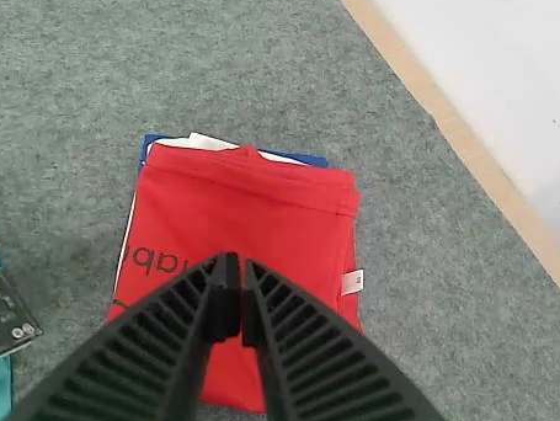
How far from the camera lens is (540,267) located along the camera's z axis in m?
0.489

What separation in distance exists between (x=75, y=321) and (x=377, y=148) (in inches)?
11.34

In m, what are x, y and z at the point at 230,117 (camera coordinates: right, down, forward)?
(-0.042, -0.079, 0.469)

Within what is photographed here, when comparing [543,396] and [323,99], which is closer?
[543,396]

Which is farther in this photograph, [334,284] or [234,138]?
[234,138]

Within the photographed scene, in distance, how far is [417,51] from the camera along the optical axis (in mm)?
580

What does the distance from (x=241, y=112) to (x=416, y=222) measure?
17.7 centimetres

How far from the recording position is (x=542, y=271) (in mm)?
487

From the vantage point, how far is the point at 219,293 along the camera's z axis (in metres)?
0.122

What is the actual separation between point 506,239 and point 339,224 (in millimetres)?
199

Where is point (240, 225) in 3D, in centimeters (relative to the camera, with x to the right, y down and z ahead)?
(-2.6, 1.0, 37.0)

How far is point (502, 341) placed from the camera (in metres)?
0.443

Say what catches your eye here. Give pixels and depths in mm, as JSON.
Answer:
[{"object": "red shirt", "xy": [280, 217], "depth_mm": 375}]

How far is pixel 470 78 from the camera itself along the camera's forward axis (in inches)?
21.24

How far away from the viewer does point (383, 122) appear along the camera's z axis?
0.516 m

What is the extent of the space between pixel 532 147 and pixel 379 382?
0.480 meters

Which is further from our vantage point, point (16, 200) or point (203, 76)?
point (203, 76)

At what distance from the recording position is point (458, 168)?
1.695 feet
